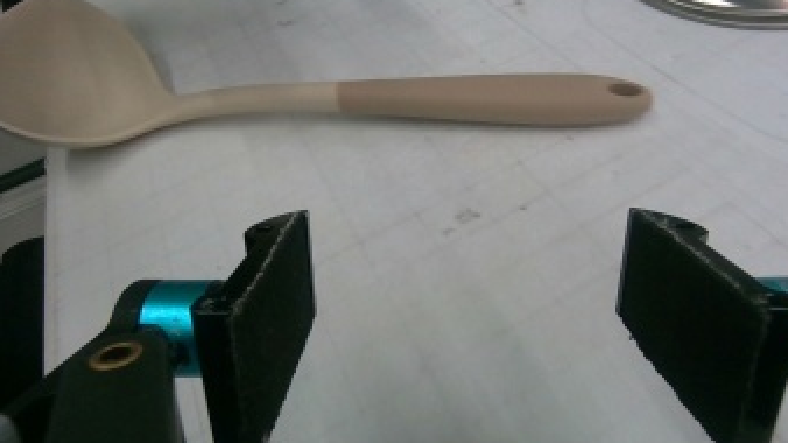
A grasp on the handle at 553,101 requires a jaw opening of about 2 cm.
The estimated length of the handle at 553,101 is 13 cm.
